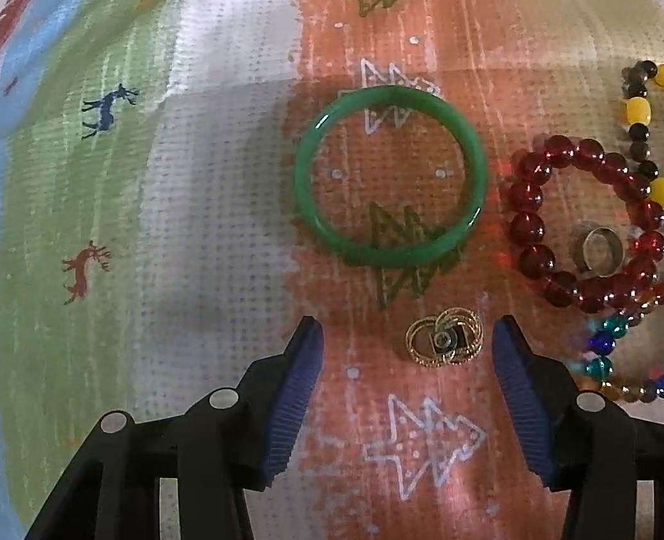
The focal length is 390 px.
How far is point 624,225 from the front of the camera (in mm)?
123

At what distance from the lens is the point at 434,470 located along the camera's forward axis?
120 mm

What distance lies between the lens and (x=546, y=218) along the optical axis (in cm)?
12.9

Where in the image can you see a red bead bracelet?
[585, 221]

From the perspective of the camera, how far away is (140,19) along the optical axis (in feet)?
0.566

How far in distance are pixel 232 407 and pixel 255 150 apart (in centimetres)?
10.4

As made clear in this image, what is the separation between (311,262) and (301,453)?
0.067 m

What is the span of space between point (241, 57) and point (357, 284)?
4.62 inches

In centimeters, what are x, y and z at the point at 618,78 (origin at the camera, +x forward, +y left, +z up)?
(13.0, -13.0, 8.8)

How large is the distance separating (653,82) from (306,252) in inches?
7.21

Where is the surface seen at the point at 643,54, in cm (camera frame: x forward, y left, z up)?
(12.8, -15.2, 10.7)

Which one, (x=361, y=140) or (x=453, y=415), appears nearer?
(x=453, y=415)

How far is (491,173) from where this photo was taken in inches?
5.36

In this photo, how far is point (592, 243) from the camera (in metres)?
0.124

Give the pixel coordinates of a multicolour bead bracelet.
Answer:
(649, 339)

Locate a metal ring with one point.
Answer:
(596,250)

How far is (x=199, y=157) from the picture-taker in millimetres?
153

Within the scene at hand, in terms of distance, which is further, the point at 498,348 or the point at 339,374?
the point at 339,374

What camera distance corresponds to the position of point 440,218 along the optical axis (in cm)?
13.7

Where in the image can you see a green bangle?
(392, 176)

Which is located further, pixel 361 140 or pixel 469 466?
pixel 361 140
